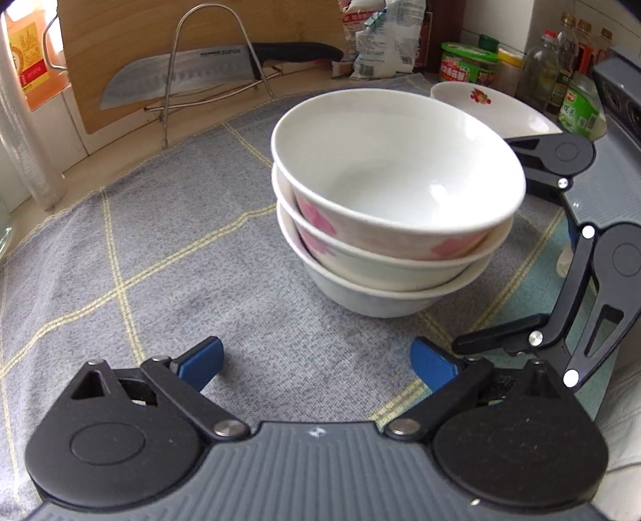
Guess how far the surface at <115, 266> is from the lens. Use a full sentence.
The image puts the surface at <115, 266> at a depth of 18.7 centimetres.
Camera distance of the surface at <364, 52>? Use a full sentence.
The distance between the camera and the surface at <364, 52> comes out to 35.8 centimetres.
Please compare the surface at <203, 27> and the surface at <351, 170> and say which is nearer to the camera. Use a full sentence.
Depth-wise, of the surface at <203, 27> and the surface at <351, 170>, the nearer is the surface at <351, 170>.
Which is the far one, the surface at <107, 446> or the surface at <111, 244>? Use a full sentence.
Looking at the surface at <107, 446> and the surface at <111, 244>, the one further back is the surface at <111, 244>.
